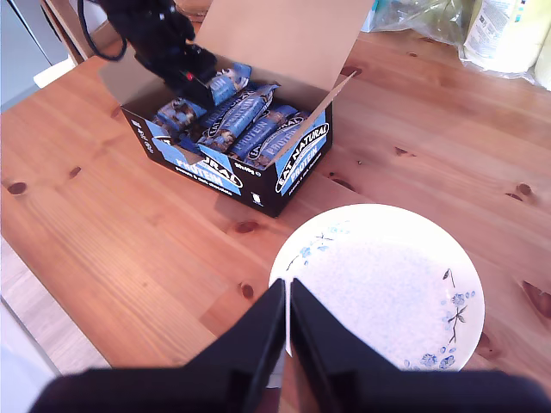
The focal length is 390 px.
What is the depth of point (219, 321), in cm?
40.2
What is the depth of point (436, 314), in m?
0.37
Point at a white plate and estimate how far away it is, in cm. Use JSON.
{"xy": [391, 274], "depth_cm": 39.8}
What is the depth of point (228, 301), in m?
0.41
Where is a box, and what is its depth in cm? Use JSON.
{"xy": [295, 43], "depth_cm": 48.9}
